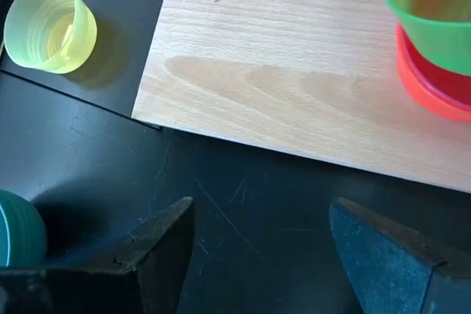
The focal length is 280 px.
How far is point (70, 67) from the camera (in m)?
0.374
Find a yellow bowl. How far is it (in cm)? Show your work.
Pixel: (50, 30)
Opposite edges: (3, 37), (96, 37)
Size in pixels = 96 − 3 = 93 px
True size ≈ 12.6 cm
Depth = focal length × true size ÷ size in pixels = 280 × 12.6 ÷ 93 = 37.9 cm
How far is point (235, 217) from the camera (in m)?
0.294
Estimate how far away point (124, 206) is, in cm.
33.8
